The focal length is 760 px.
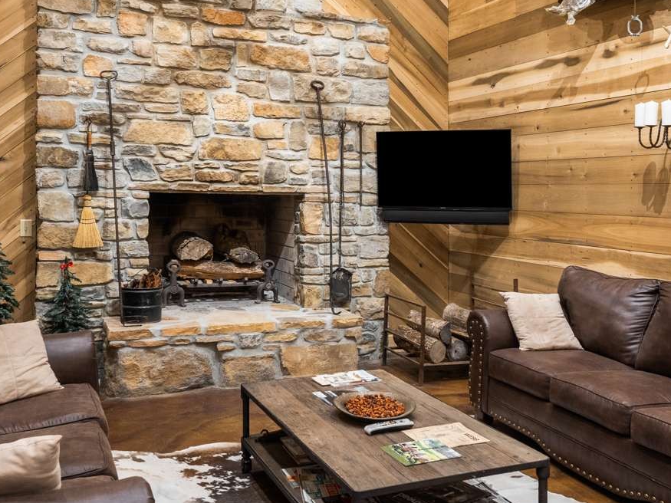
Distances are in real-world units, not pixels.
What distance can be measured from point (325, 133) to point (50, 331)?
2.34 meters

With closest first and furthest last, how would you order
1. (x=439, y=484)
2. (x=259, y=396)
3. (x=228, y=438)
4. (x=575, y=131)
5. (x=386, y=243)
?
(x=439, y=484) → (x=259, y=396) → (x=228, y=438) → (x=575, y=131) → (x=386, y=243)

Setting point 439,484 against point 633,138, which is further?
point 633,138

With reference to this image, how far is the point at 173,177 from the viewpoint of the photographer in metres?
5.18

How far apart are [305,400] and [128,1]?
127 inches

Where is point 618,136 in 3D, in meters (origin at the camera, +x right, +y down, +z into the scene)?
(1.67, -0.69, 4.46)

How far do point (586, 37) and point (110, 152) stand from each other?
315cm

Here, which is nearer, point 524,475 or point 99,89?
point 524,475

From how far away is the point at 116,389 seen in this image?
4743 millimetres

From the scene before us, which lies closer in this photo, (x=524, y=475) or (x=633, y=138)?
(x=524, y=475)

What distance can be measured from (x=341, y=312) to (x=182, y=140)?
162 centimetres

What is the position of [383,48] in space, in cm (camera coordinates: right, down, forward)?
(37, -157, 577)

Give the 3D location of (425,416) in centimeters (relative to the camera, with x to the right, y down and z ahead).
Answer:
(35, 63, 297)

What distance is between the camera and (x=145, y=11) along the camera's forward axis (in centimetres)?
510

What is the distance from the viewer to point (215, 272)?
18.1ft

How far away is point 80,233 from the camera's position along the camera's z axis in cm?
486

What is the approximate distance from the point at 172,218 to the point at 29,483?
4.10 meters

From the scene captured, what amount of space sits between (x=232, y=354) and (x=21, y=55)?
2.42m

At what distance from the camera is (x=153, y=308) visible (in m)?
4.90

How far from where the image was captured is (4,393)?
3157 millimetres

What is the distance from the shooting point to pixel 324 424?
2.88 meters

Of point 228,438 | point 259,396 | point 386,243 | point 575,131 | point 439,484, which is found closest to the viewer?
point 439,484

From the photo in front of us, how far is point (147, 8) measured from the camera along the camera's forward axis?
16.7ft
